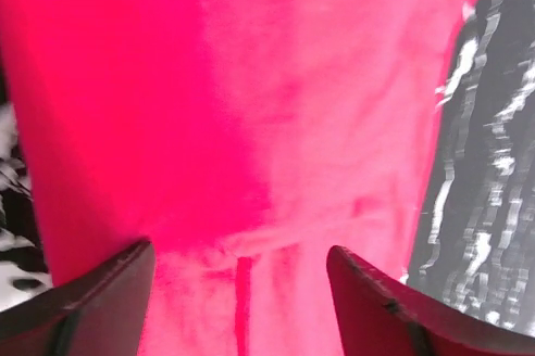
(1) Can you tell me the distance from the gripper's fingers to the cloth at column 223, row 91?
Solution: 5.6 cm.
